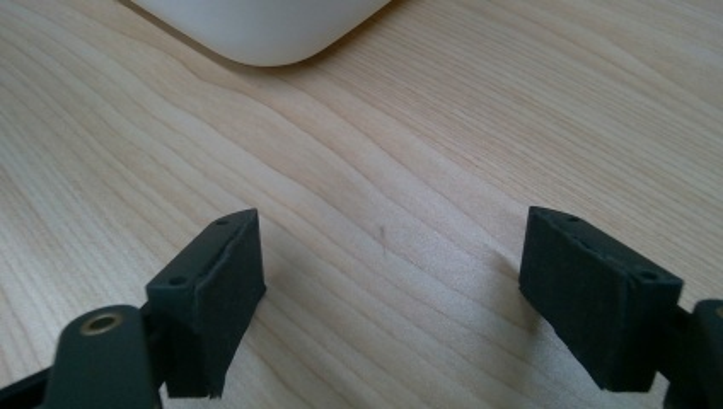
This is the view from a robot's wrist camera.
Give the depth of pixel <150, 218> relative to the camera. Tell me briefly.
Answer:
I'd say 11.4 centimetres.
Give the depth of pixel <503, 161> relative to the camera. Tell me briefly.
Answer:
I'd say 12.6 centimetres.
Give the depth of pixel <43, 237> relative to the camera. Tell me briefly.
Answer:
I'd say 11.1 centimetres.
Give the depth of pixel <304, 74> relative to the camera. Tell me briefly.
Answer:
I'd say 14.5 centimetres.
